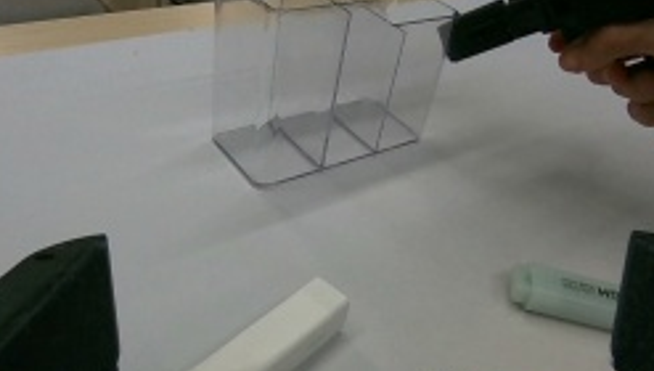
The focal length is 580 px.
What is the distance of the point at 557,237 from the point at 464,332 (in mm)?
102

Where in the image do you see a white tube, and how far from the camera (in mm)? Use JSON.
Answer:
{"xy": [247, 364], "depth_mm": 204}

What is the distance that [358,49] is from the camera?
29.9cm

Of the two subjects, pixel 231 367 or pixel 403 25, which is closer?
pixel 231 367

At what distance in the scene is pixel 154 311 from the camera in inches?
9.52

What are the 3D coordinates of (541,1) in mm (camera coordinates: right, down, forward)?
(106, -91, 290)

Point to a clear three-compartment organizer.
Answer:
[324, 59]

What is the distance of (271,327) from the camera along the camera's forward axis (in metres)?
0.219

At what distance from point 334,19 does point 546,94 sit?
0.261 metres

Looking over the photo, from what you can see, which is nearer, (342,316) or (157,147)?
(342,316)

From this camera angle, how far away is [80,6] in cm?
209.6

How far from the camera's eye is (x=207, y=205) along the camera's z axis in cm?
30.2

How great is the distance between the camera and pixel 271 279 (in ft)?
0.875

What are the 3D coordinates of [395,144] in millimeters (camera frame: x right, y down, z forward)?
(44, -26, 371)

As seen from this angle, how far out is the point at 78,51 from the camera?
412 millimetres

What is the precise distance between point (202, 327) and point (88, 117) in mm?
175

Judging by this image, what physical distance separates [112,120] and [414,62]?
0.184 m

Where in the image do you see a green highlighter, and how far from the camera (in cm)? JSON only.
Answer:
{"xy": [560, 295], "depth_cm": 26.7}

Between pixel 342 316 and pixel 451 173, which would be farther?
pixel 451 173

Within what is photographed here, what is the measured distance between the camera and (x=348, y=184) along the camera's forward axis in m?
0.335
